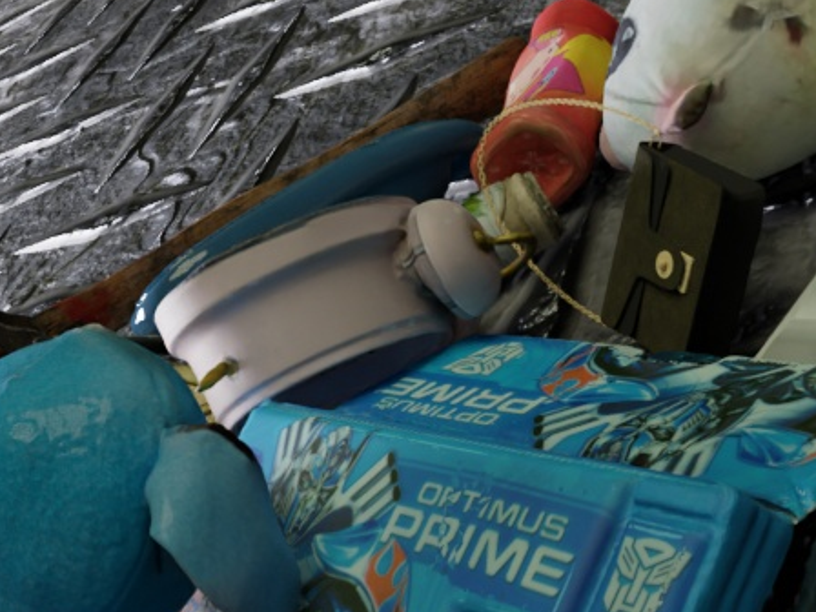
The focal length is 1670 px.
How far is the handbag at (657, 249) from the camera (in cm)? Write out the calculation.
Opposite edges: (720, 162), (632, 340)
True size ≈ 8.0 cm
Size in the image = √((720 - 632)² + (340 - 162)²) = 199 px
Depth = focal length × true size / size in the image = 1670 × 8.0 / 199 = 67.1 cm
